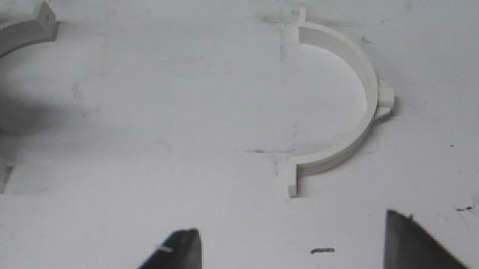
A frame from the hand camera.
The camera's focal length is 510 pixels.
Q: The curved strip at column 313, row 34, left of the hand or right of it? Reply in plain English.
A: In the photo, the curved strip at column 313, row 34 is found to the right of the gripper.
Q: how far forward must the claw go to be level with the curved strip at column 313, row 34
Reply in plain English.
A: Counting only the direction the gripper points, the curved strip at column 313, row 34 is ahead of the jaw tips by 300 mm.
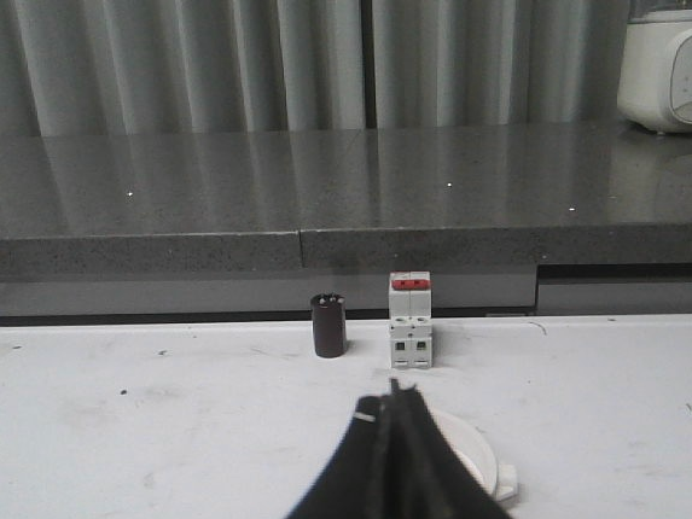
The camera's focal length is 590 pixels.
Q: The breaker, left of the hand or right of it? Reply in plain English.
A: In the photo, the breaker is found to the right of the gripper.
Q: how far forward must the claw go to be level with the breaker
Reply in plain English.
A: Counting only the direction the gripper points, the breaker is ahead of the jaw tips by 349 mm.
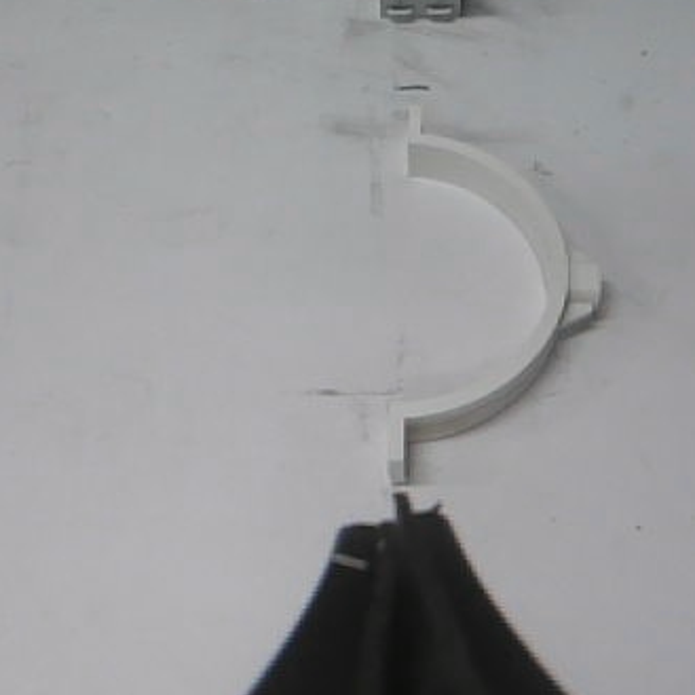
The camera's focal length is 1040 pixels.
Q: The curved strip at column 436, row 159, left of the hand or right of it? Reply in plain English.
A: In the photo, the curved strip at column 436, row 159 is found to the right of the gripper.
Q: how far forward must the claw go to be level with the curved strip at column 436, row 159
Reply in plain English.
A: Counting only the direction the gripper points, the curved strip at column 436, row 159 is ahead of the jaw tips by 305 mm.
